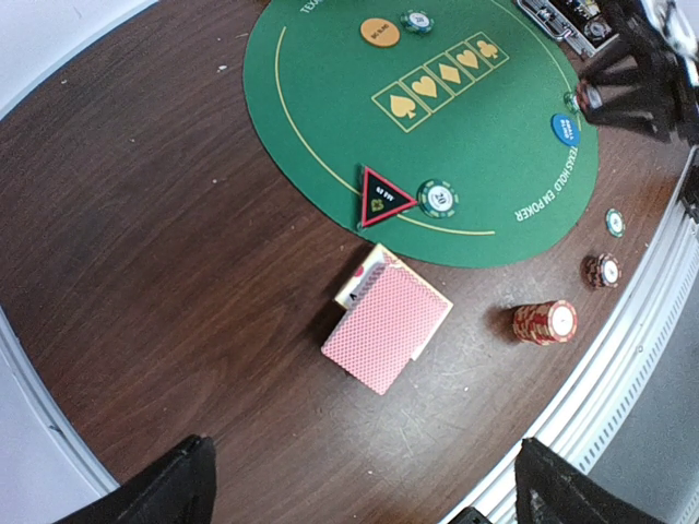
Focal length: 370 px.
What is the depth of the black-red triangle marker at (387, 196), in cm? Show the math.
True size ≈ 5.0 cm
Edge pixels: (363, 196), (414, 198)
Size in the image = √((414 − 363)² + (198 − 196)²) = 51 px
Depth = focal length × true size ÷ size in the image = 370 × 5.0 ÷ 51 = 36.3 cm
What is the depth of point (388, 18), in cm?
39.5
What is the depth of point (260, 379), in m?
0.31
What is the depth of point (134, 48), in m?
0.33
